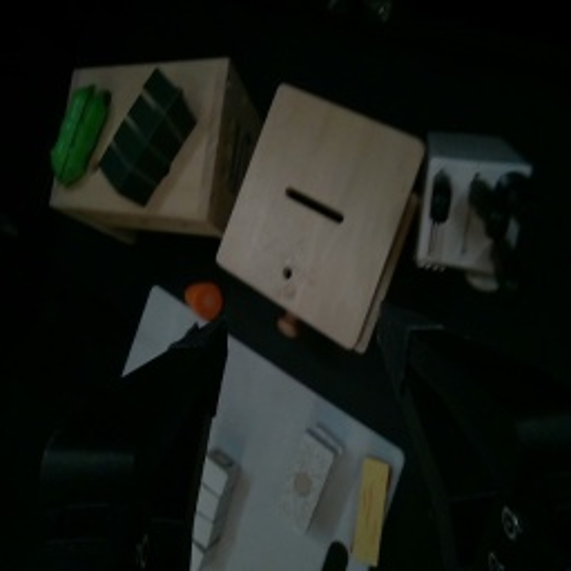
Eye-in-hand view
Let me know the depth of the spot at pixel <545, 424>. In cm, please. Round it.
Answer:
7 centimetres
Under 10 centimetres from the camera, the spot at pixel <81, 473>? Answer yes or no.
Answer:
Yes
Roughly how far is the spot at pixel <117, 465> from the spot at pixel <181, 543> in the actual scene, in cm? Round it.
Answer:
4 centimetres
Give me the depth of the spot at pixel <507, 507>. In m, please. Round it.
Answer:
0.07 metres
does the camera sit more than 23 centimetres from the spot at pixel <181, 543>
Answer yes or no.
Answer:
No
